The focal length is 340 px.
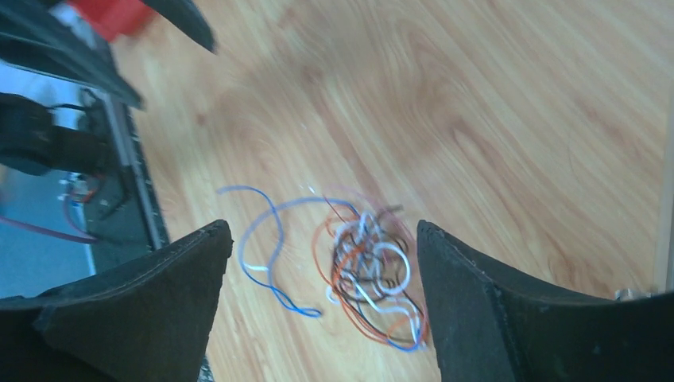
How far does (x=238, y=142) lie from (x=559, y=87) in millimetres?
324

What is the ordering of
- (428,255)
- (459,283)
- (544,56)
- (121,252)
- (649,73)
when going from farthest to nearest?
(121,252), (544,56), (649,73), (428,255), (459,283)

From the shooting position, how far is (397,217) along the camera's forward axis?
30.6cm

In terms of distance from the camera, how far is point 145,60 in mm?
521

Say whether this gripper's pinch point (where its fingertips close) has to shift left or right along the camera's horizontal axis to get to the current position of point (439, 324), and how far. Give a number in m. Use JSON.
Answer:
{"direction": "right", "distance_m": 0.042}

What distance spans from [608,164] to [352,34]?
0.25 m

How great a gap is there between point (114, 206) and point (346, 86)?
38.3 centimetres

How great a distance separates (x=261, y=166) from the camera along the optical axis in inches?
15.28

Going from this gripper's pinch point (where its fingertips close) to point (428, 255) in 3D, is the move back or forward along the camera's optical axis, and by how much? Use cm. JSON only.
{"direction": "back", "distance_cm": 2.1}

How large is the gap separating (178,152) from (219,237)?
367mm

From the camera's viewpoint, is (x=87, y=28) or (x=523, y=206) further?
(x=87, y=28)

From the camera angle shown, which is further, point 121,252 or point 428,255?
point 121,252

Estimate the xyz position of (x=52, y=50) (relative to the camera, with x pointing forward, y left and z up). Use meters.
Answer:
(0.161, 0.134, 0.066)

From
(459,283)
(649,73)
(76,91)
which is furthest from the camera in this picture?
(76,91)

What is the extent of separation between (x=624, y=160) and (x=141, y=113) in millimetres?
573

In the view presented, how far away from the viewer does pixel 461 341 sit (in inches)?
3.78

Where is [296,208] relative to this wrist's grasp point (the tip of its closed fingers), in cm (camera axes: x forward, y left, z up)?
(20.9, 3.3, -0.2)

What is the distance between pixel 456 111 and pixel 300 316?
24.4 centimetres

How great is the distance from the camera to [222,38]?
1.469 feet

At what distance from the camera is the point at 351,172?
334 millimetres

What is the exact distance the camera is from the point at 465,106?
0.29 m

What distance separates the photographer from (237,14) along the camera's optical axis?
1.445ft

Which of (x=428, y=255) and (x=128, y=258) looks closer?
(x=428, y=255)

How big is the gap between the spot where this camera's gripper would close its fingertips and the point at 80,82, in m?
0.14

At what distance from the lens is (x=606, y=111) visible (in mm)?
245

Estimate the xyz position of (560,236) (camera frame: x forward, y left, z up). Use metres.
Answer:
(0.247, -0.166, -0.035)

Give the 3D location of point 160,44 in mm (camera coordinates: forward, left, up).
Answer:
(510, 261, 218)
